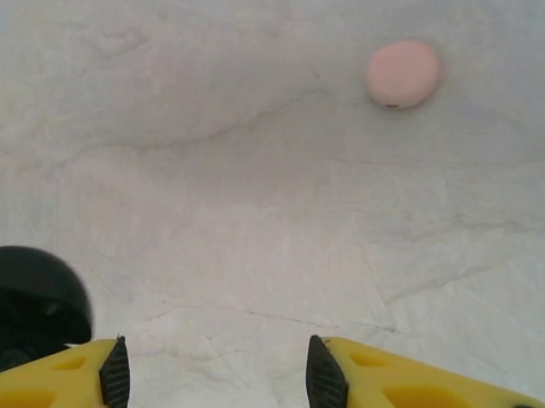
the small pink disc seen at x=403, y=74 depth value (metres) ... 0.313
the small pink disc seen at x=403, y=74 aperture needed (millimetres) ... 48
